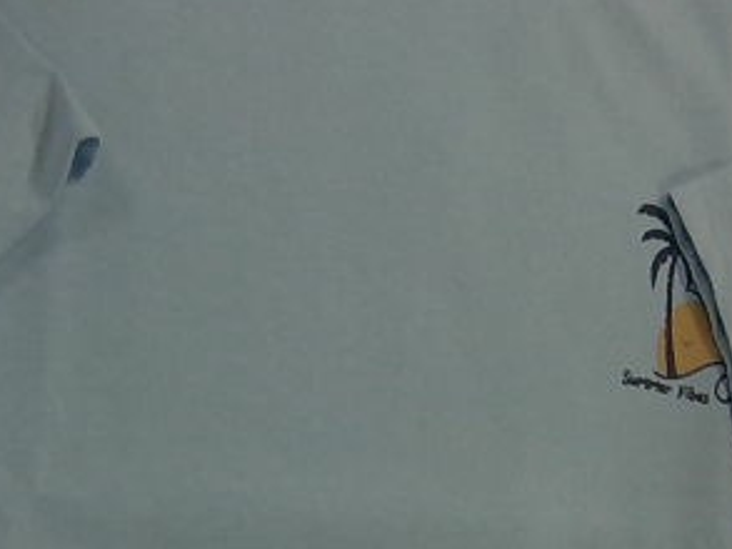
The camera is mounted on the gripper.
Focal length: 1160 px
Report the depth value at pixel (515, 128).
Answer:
36 cm
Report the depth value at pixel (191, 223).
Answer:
29 cm
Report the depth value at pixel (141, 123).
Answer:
29 cm
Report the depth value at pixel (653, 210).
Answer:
40 cm
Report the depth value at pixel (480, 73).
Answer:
36 cm
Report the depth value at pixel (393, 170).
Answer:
33 cm
